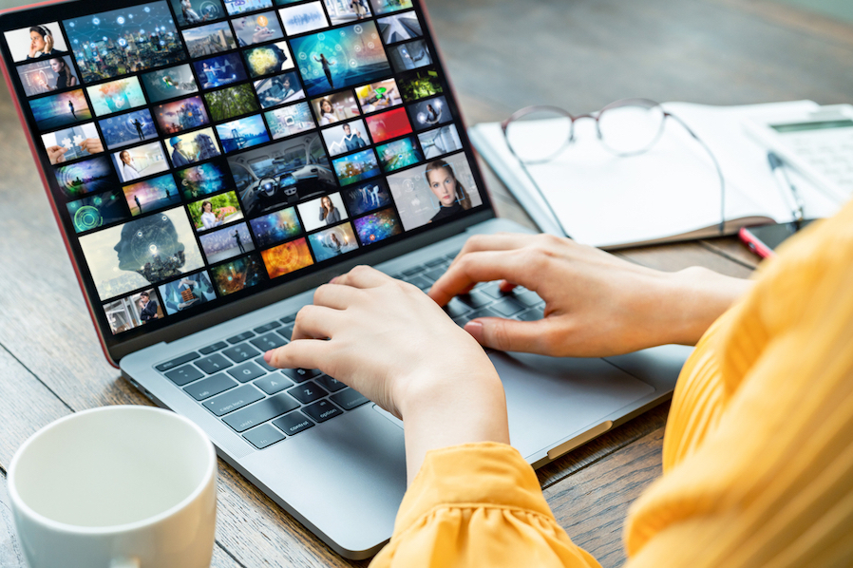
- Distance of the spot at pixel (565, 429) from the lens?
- ~66.8 cm
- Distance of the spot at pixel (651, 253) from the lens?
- ~86.9 cm
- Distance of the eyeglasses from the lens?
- ~102.2 cm
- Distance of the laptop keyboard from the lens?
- ~68.9 cm
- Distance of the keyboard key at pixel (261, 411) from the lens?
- ~67.2 cm
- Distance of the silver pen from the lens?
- ~94.2 cm
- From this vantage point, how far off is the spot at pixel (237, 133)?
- ~76.5 cm
